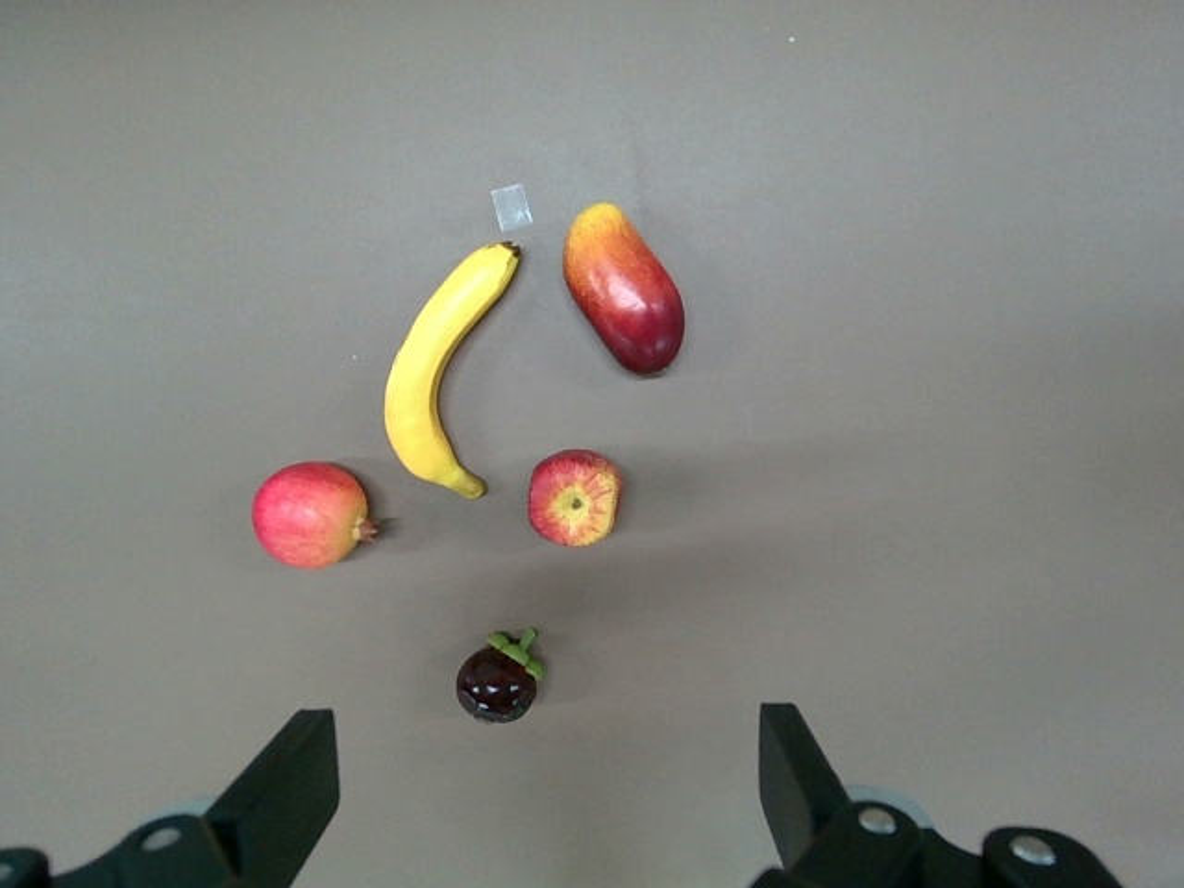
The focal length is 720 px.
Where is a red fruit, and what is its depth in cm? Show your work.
Pixel: (309, 509)
Endpoints: (260, 539), (361, 489)
Span in pixels = √((361 - 260)² + (539 - 489)²) = 113 px
Real span ≈ 7.6 cm
Depth = focal length · real span / span in pixels = 720 · 7.6 / 113 = 48.4 cm
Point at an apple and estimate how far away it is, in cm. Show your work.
Pixel: (574, 498)
Endpoints: (574, 450), (574, 544)
Span in pixels = 544 - 450 = 94 px
Real span ≈ 6.6 cm
Depth = focal length · real span / span in pixels = 720 · 6.6 / 94 = 50.6 cm
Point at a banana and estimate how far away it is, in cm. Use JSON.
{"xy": [474, 285], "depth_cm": 49.8}
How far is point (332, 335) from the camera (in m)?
0.539
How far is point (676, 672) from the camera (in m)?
0.587
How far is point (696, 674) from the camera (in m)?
0.587
